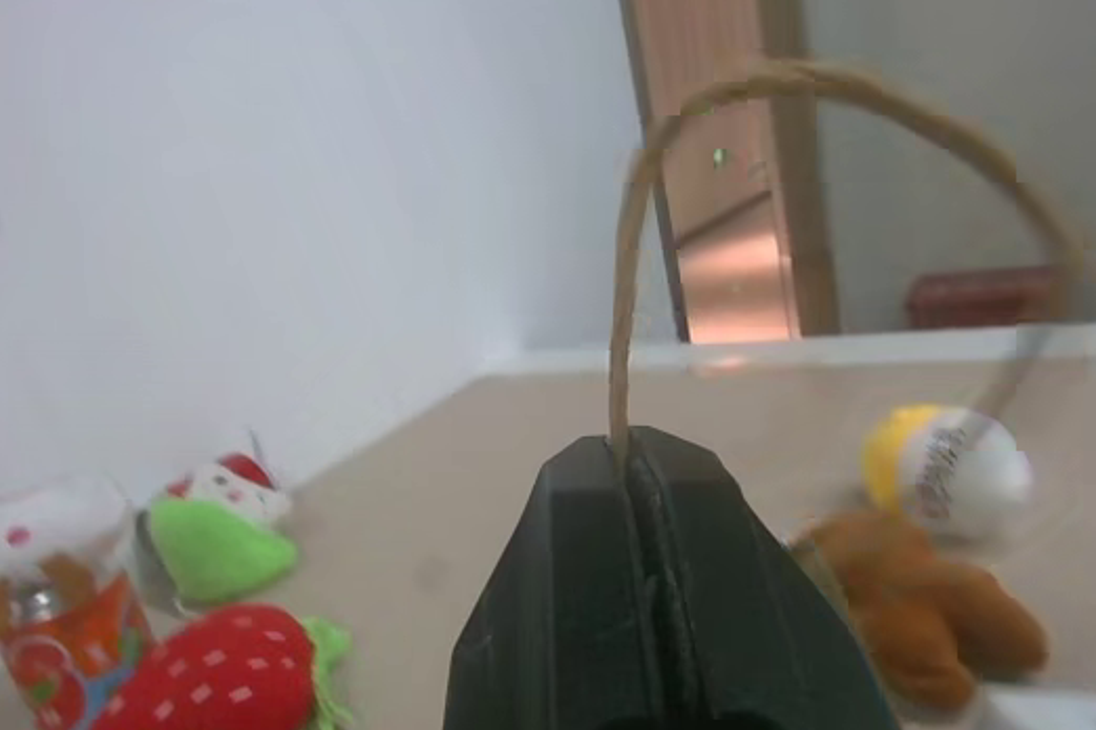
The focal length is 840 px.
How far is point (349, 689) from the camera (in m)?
0.431
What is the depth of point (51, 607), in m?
0.396
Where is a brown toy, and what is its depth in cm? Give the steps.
Pixel: (935, 617)
Edges: (866, 513), (975, 672)
Apparent span = sqrt((975 - 866)**2 + (672 - 513)**2) = 193 px
Real span ~ 8.3 cm
Distance from the camera = focal length * real span / apparent span = 840 * 8.3 / 193 = 36.1 cm
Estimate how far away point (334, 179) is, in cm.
79.9
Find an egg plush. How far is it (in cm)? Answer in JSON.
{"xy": [950, 468], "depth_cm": 41.6}
